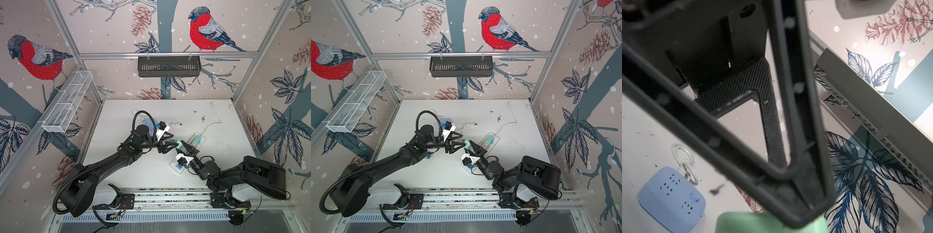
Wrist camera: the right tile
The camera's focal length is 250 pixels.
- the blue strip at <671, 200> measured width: 10 cm.
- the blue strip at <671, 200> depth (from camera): 37 cm.
